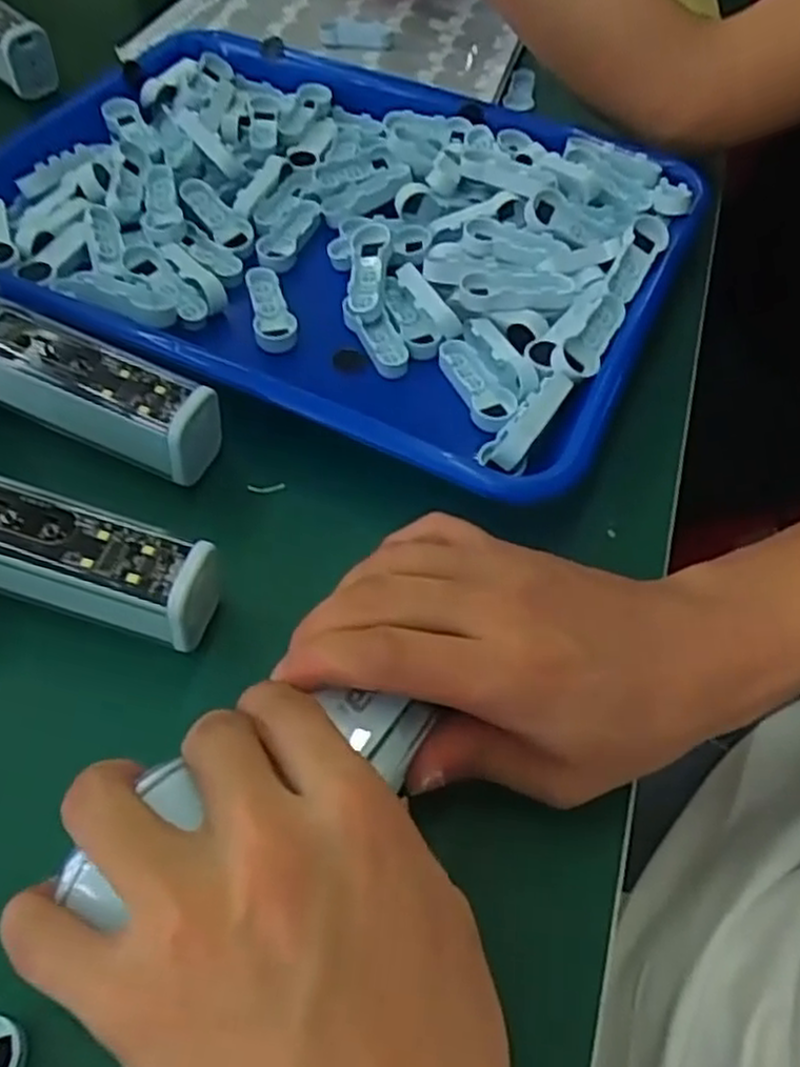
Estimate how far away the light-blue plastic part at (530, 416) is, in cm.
32.7
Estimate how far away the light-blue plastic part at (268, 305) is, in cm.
37.1
